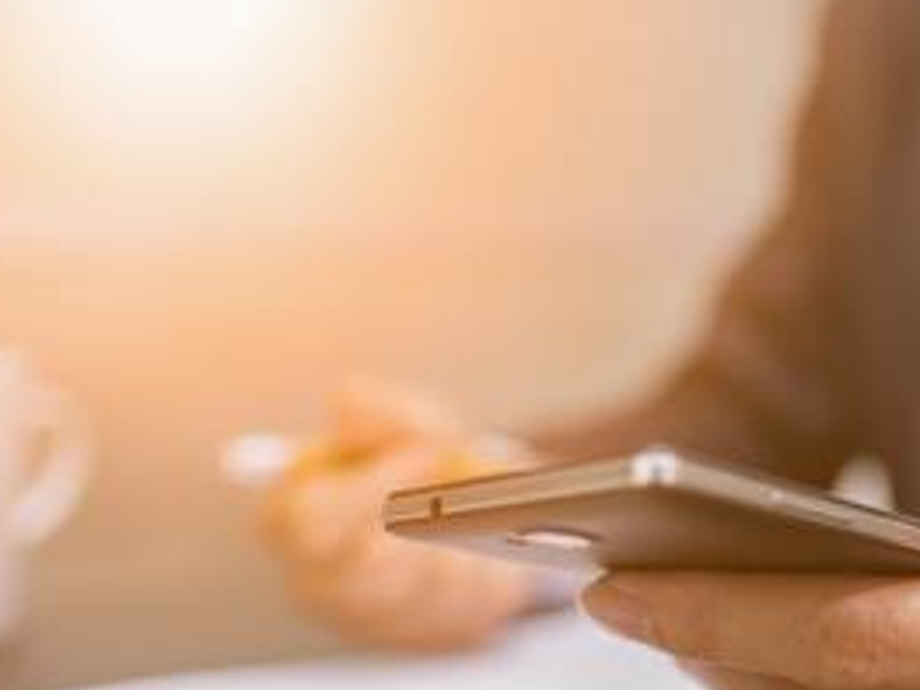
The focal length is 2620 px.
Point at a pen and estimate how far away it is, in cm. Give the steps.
Position in the image: (323, 453)
Endpoints: (218, 457), (529, 457)
Span in pixels = 529 − 218 = 311 px
Actual span ≈ 11.9 cm
Distance = focal length × actual span ÷ span in pixels = 2620 × 11.9 ÷ 311 = 100.3 cm
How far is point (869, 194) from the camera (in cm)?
128.4
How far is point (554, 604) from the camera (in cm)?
103.0
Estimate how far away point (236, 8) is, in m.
1.323
